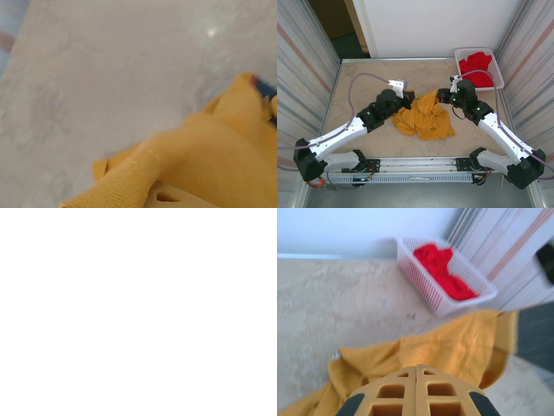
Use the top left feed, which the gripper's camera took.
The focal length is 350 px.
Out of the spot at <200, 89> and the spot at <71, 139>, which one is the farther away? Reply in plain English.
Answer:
The farther one is the spot at <71, 139>.
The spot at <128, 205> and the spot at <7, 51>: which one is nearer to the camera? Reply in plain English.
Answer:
The closer one is the spot at <128, 205>.
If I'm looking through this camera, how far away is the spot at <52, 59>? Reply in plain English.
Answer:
The depth is 63.4 cm.
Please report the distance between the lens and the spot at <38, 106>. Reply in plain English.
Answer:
Close to 60.8 cm.
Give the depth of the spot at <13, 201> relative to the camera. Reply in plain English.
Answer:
Around 56.4 cm.
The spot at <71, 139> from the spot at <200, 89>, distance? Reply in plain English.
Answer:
roughly 21.8 cm
